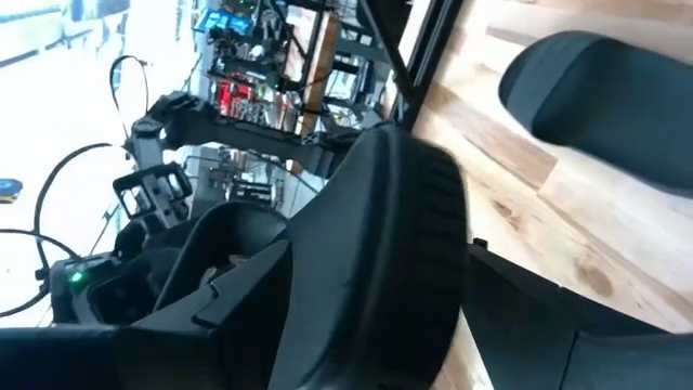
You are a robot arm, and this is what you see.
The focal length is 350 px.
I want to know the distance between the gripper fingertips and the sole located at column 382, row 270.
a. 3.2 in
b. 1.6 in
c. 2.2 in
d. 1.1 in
d.

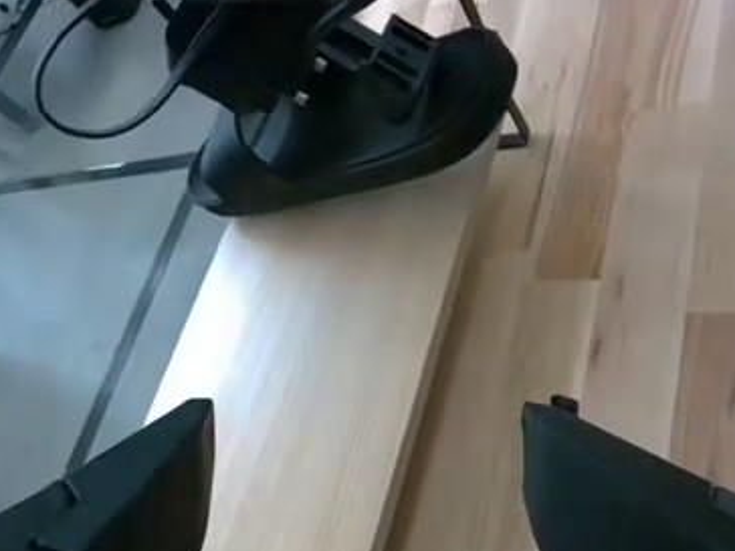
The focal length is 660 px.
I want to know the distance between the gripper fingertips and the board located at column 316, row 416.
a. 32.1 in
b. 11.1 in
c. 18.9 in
b.

